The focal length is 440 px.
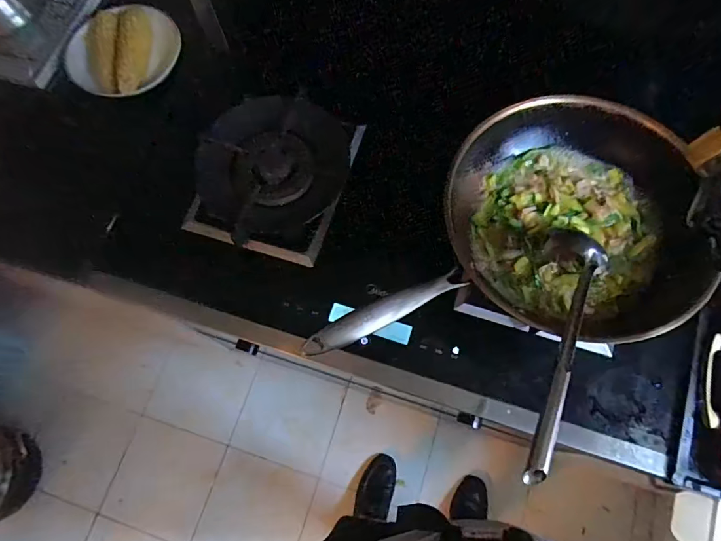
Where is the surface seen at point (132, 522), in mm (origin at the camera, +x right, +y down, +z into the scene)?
(-670, 741, 1235)

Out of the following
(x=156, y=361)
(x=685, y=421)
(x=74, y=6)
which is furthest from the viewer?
(x=156, y=361)

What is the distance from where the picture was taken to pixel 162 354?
1405 millimetres

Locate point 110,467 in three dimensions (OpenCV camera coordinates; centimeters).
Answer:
(-76.4, 60.2, 129.0)

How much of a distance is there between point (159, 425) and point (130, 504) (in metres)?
0.231

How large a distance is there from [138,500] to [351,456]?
648 mm

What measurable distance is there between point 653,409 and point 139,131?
895 millimetres

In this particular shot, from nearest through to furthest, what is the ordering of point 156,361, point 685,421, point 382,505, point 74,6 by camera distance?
point 685,421 < point 74,6 < point 382,505 < point 156,361

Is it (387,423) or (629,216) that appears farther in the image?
(387,423)

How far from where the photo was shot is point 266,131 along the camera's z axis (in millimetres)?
704

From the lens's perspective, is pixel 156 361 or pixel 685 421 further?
pixel 156 361

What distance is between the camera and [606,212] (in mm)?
601

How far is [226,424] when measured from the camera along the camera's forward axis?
1336 millimetres

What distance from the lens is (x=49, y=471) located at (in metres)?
1.252

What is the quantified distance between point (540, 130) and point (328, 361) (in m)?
0.984

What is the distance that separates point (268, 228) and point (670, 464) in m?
0.650

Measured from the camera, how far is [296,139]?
0.706 metres

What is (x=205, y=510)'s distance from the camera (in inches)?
49.93

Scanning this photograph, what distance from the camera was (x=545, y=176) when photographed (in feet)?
2.048

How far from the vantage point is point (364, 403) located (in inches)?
53.09

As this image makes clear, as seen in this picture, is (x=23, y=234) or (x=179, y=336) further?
(x=179, y=336)

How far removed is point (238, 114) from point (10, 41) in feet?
1.216

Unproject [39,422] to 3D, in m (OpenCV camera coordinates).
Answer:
(-0.953, 0.450, 1.260)
